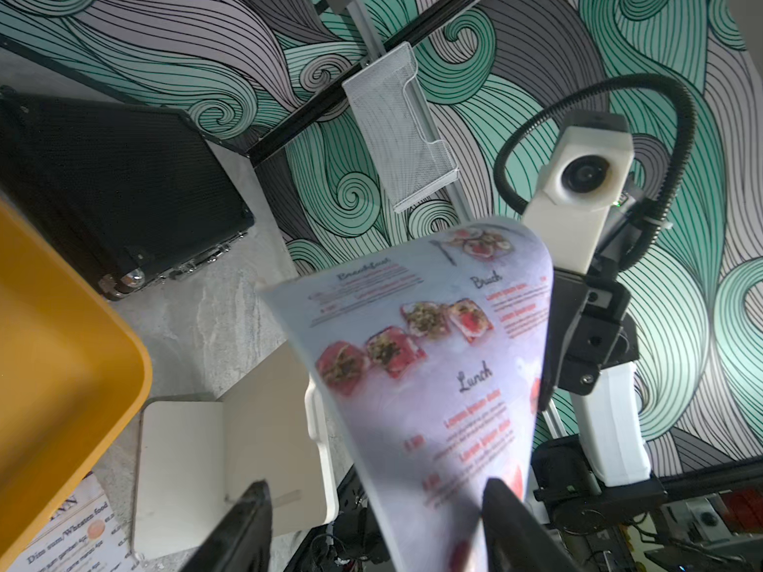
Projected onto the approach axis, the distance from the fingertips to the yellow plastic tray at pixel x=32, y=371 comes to 7.1 in.
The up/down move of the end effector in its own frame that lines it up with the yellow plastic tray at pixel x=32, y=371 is 3.9 in down.
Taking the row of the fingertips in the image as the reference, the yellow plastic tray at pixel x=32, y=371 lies above it.
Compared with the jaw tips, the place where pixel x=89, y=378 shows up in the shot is higher.
